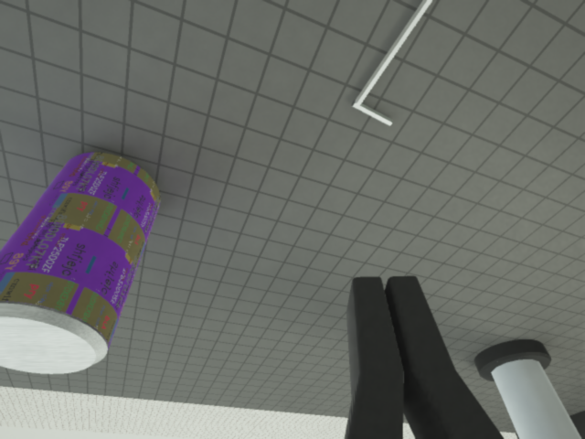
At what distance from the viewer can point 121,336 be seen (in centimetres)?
40.2

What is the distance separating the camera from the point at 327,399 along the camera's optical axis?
0.570 m

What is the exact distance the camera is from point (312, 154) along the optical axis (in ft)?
0.784

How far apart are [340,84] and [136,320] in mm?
326

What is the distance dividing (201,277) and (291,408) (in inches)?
15.15

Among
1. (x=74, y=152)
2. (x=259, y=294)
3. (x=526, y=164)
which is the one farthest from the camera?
(x=259, y=294)

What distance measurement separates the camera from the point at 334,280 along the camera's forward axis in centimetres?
34.2

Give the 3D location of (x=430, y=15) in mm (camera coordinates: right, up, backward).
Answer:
(73, 107, -182)

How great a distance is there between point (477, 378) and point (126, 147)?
0.574 meters

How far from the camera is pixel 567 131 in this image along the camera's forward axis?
0.234 meters

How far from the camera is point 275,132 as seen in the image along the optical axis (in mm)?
226

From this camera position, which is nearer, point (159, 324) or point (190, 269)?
point (190, 269)

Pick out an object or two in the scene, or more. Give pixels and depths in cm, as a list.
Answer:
- can [74, 264]: 16.8 cm
- hex key [385, 64]: 19.5 cm

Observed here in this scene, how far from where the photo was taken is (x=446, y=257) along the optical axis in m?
0.323

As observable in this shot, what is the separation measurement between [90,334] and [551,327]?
1.634ft

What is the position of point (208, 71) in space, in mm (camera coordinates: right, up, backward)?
(-48, 84, -198)

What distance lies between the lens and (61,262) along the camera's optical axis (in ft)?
0.541

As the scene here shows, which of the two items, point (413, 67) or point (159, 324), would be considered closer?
point (413, 67)
